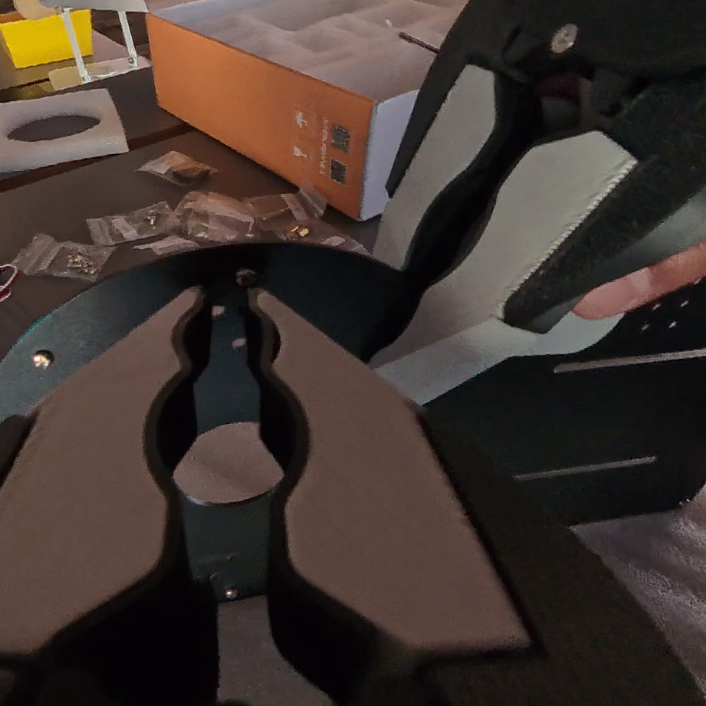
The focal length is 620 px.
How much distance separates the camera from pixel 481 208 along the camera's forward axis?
0.17 metres

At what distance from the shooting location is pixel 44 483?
76mm

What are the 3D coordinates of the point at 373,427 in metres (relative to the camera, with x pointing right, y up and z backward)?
(0.002, -0.011, -0.095)

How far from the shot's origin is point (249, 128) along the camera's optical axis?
0.49m

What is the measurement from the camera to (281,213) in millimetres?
455

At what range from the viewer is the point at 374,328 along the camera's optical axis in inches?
6.82

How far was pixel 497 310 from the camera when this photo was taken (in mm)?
148

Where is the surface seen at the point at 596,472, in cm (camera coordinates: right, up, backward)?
(8.9, -4.5, -25.9)

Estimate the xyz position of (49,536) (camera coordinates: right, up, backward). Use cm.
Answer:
(-3.7, -2.2, -6.9)

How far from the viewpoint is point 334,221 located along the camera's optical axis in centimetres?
45.7

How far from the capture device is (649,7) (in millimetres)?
128

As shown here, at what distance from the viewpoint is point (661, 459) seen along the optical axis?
0.27 meters
